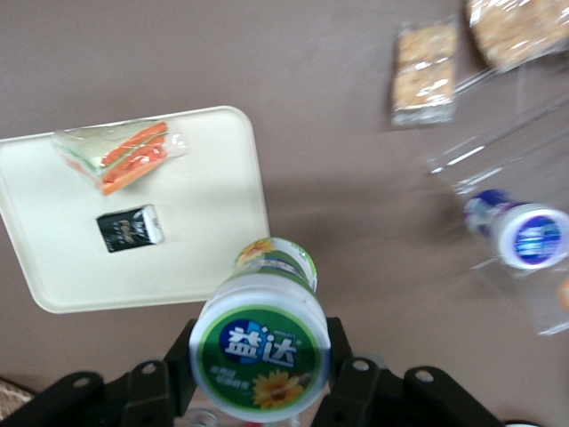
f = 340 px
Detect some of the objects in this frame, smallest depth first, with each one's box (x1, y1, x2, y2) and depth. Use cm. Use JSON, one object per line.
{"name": "clear plastic container", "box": [189, 238, 331, 423], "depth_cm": 12.6}
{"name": "packaged sandwich", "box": [466, 0, 569, 72], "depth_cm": 36.1}
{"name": "packaged sandwich", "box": [392, 18, 458, 125], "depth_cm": 37.3}
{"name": "packaged sandwich", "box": [52, 120, 185, 195], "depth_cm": 38.4}
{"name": "clear plastic container", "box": [413, 54, 569, 334], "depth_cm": 42.0}
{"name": "small black packet", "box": [97, 205, 164, 253], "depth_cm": 45.8}
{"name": "white tray", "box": [0, 107, 269, 313], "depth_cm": 47.2}

